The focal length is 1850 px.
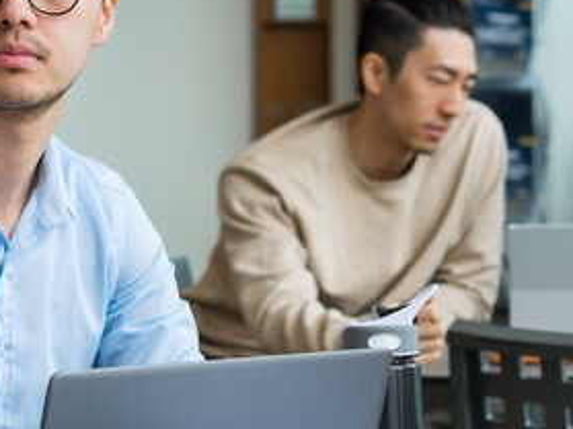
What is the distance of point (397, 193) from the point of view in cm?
359

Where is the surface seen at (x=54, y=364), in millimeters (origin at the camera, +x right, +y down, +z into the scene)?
(-260, 168, 2067)

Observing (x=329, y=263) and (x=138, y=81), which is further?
(x=138, y=81)

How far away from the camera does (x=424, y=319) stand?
280cm

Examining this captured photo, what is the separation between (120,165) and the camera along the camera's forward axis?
8.47m

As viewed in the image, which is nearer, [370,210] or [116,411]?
[116,411]

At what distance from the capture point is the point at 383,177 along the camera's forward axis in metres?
3.65

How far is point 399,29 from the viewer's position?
3740 millimetres

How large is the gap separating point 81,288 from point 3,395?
16 cm

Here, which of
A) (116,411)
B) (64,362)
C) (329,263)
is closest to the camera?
(116,411)

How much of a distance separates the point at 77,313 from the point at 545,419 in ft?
2.13

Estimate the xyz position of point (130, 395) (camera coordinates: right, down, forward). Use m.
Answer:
(-0.12, 0.14, 1.39)

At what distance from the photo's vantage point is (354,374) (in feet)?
5.00

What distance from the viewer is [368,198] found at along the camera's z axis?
142 inches

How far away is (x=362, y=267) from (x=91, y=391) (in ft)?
7.23

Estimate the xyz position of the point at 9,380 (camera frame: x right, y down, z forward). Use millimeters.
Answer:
(-305, 183, 2027)

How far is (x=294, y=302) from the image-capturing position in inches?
130

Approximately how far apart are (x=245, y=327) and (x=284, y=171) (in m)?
0.32

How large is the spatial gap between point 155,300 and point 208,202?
20.8 ft

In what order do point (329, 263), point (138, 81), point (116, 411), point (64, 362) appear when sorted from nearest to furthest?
point (116, 411)
point (64, 362)
point (329, 263)
point (138, 81)

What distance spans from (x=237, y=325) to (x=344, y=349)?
2054 mm

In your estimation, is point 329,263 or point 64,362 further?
point 329,263

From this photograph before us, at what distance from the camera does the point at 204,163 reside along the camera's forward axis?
28.0 feet
